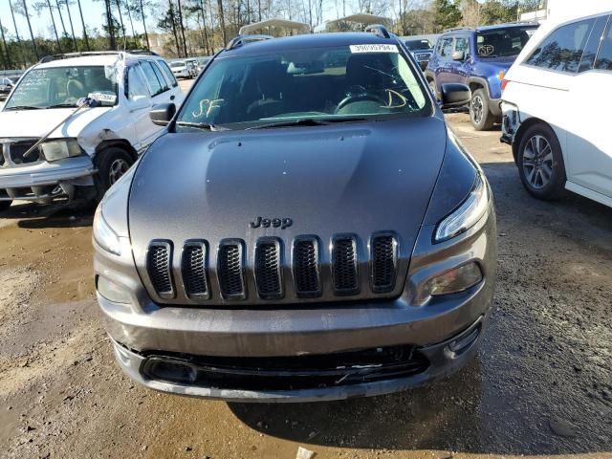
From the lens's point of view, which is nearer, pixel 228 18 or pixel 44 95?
pixel 44 95

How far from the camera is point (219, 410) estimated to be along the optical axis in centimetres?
252

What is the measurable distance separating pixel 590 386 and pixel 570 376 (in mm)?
105

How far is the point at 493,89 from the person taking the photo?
870 cm

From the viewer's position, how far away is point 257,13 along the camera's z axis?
198 feet

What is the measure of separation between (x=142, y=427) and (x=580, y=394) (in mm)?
2171

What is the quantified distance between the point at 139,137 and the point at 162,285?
4.75m

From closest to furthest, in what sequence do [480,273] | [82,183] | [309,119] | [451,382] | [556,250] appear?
[480,273]
[451,382]
[309,119]
[556,250]
[82,183]

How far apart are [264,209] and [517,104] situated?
4.37 m

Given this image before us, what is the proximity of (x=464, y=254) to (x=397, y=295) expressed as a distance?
33 cm

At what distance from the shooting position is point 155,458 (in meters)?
2.24

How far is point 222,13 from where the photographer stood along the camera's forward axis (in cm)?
5706

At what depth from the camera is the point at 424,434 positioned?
2.26 metres

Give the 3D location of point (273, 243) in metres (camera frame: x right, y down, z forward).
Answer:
(-0.13, 0.06, 1.97)

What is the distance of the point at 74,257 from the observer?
4637mm

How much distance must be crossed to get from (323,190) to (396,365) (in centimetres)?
81

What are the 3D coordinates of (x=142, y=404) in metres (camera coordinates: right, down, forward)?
(-0.86, 0.93, 2.58)

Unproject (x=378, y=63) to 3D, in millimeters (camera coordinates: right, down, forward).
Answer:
(522, -1199, 3537)

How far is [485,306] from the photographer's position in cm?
212

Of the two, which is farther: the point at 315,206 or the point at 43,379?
the point at 43,379

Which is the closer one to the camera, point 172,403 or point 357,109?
point 172,403

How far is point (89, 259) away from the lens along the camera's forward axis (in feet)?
15.0

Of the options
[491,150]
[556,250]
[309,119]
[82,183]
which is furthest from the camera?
[491,150]
